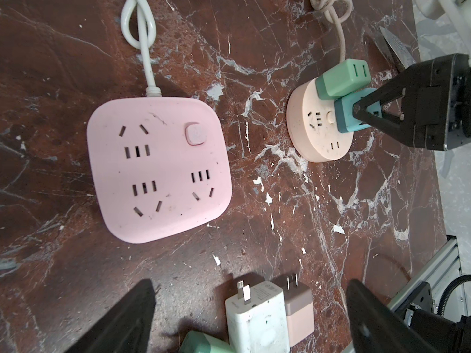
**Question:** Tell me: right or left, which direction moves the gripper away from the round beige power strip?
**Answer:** Left.

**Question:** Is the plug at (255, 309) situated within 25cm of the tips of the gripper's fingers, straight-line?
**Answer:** Yes.

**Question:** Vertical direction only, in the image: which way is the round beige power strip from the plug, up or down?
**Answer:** Up.

